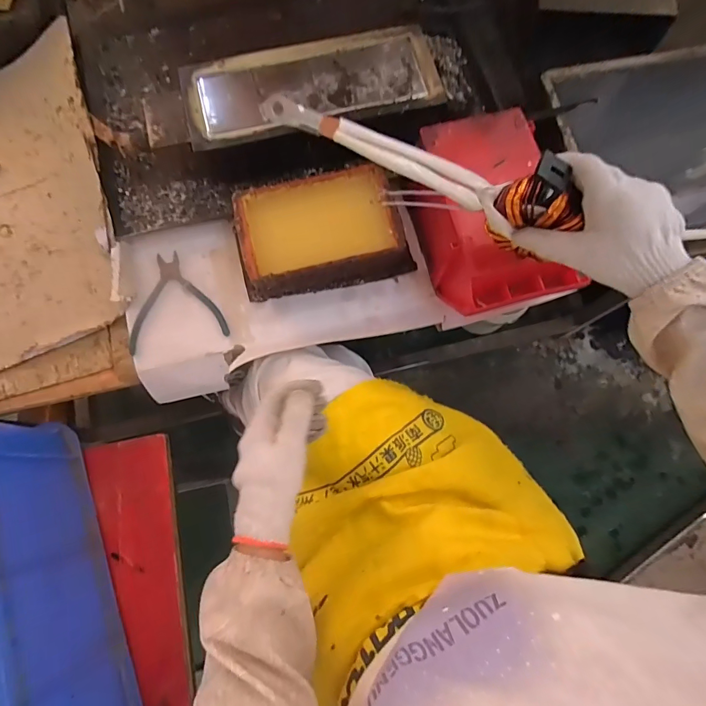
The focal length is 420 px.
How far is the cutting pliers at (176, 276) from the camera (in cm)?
57.2
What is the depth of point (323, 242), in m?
0.527
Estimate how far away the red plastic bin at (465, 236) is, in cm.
53.7
